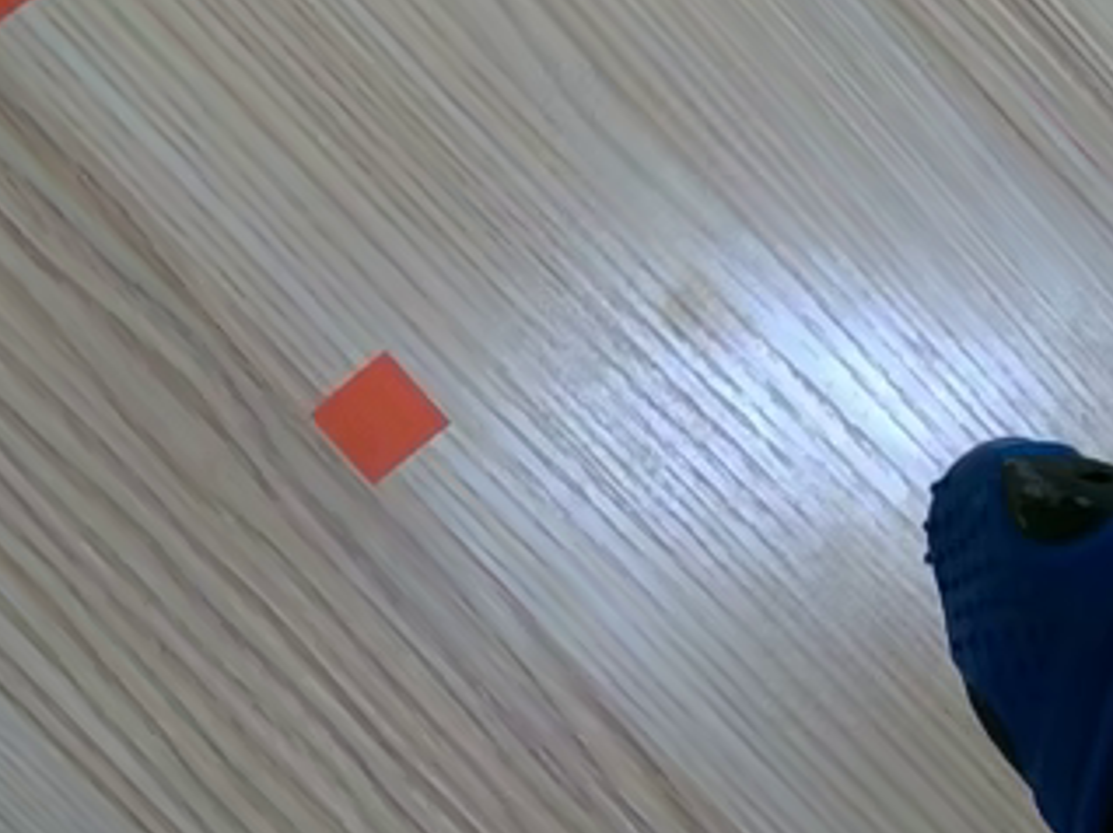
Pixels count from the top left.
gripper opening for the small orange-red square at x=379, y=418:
2 centimeters
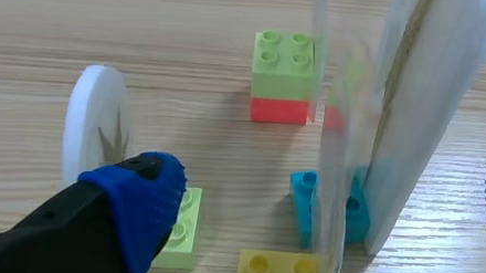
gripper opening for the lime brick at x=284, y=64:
3 centimeters
